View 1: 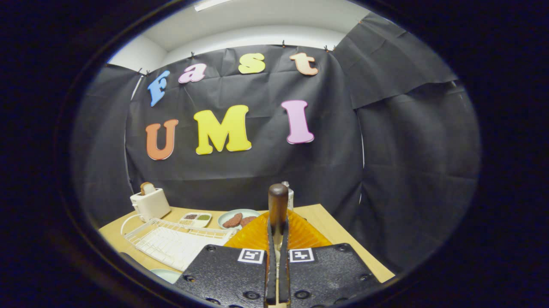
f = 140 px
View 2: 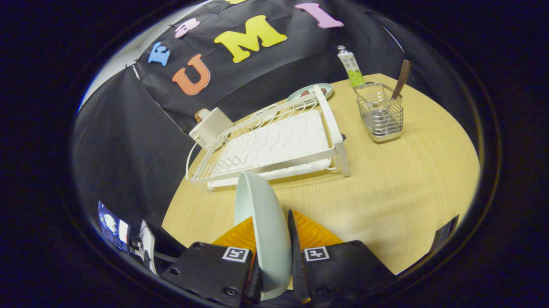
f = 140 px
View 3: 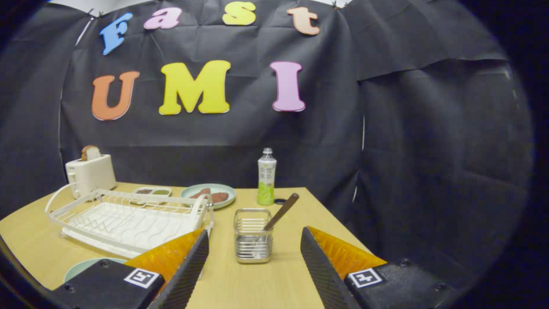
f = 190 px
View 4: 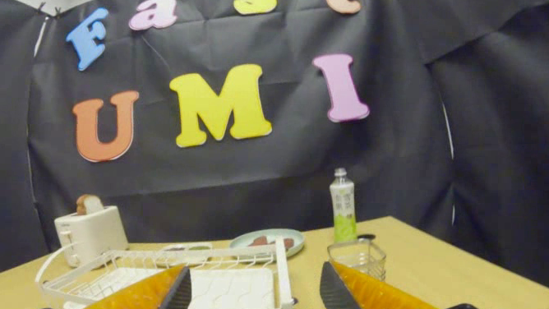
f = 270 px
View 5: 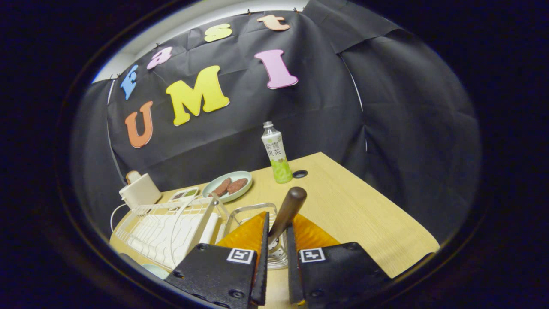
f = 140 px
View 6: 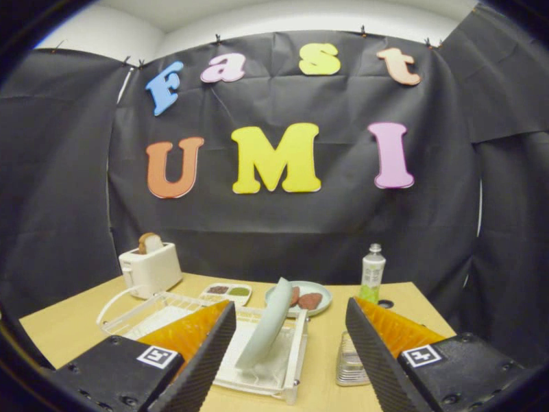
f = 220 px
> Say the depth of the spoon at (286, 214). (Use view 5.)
Approximately 3.7 inches
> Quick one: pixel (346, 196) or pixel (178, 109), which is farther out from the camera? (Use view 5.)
Pixel (178, 109)
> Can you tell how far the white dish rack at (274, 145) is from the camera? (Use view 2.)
Approximately 15.5 inches
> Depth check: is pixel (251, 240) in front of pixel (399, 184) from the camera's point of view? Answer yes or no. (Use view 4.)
Yes
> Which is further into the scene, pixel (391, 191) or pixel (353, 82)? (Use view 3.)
Pixel (353, 82)
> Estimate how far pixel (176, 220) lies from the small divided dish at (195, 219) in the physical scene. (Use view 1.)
Approximately 4.7 inches
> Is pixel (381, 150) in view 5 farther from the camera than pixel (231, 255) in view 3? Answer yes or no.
Yes
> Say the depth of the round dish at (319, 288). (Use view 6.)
Approximately 26.5 inches
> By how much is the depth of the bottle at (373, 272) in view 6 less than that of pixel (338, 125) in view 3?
18.7 inches
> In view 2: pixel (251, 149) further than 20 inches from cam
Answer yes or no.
No
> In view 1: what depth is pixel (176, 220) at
Approximately 18.8 inches
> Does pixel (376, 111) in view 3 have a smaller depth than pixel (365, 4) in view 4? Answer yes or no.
Yes
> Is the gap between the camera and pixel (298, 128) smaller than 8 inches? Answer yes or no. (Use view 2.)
No
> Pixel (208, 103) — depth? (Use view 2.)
Approximately 31.9 inches
